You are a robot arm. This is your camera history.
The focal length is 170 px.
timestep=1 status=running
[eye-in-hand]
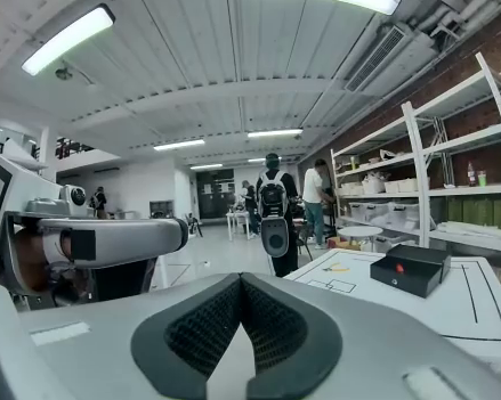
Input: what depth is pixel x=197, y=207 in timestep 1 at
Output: Close to 5.85 metres.
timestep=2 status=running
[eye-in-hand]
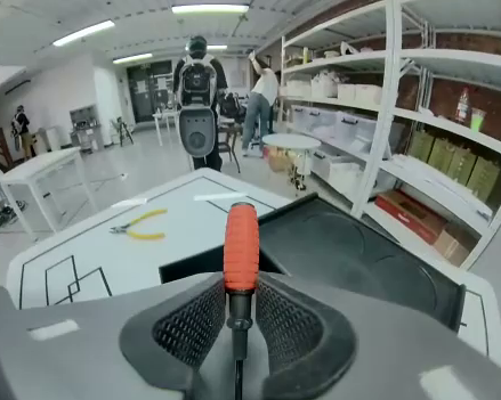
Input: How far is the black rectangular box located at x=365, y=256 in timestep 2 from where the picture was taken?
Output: 0.18 metres or so.
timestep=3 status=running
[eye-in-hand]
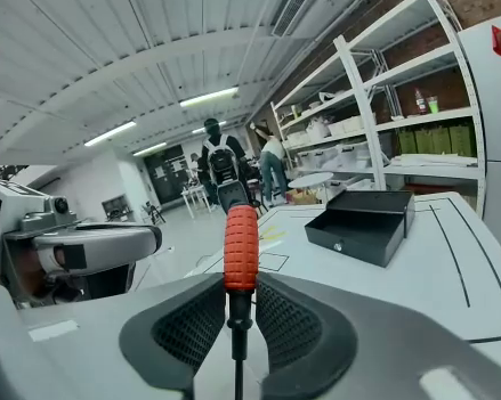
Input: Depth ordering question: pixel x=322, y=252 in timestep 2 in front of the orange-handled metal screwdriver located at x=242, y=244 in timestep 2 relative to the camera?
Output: No
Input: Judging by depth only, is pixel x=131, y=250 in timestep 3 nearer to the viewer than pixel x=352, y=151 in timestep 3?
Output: Yes
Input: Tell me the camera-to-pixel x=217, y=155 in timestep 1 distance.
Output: It's 5.46 metres away.
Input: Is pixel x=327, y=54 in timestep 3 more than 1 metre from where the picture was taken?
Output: Yes
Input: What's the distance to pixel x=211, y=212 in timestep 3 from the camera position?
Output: The camera is 4.35 metres from pixel x=211, y=212 in timestep 3.
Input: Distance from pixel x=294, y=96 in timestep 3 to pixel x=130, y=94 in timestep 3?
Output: ~2.91 metres
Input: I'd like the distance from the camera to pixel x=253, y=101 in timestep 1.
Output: 2.82 metres, roughly.
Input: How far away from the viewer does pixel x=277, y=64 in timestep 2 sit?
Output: I'd estimate 3.60 metres.
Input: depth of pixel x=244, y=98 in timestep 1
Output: About 2.72 metres from the camera.
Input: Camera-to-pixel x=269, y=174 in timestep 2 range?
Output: Approximately 2.34 metres.
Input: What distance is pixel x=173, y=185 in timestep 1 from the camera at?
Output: 5.06 metres or so.
